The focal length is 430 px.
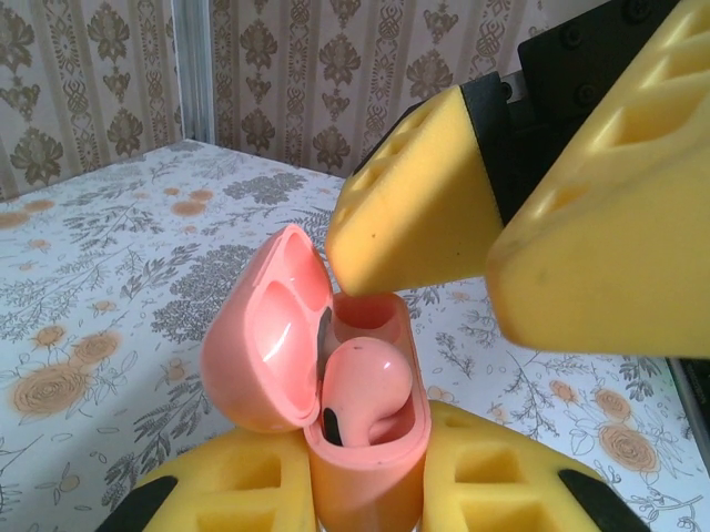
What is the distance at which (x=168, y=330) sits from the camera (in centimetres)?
34.6

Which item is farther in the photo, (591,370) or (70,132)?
(70,132)

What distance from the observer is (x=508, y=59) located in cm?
57.0

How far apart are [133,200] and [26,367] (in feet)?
0.91

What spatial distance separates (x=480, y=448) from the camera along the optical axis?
6.8 centimetres

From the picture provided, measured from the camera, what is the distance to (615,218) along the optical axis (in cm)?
4.8

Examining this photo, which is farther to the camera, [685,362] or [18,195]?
[18,195]

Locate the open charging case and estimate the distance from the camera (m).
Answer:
[262, 355], 0.064 m

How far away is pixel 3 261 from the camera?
39.4 cm

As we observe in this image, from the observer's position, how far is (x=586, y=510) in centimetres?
5.3

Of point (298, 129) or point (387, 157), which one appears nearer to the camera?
point (387, 157)

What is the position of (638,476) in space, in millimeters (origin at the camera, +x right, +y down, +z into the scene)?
(187, 140, 286)

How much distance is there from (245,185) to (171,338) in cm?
31.4

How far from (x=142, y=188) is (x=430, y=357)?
429 mm

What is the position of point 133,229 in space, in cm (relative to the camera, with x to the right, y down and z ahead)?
(-24.5, -4.0, 46.8)

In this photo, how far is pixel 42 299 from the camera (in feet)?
1.17

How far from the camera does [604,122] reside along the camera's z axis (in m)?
0.06

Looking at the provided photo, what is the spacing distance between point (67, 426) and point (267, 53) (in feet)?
2.01
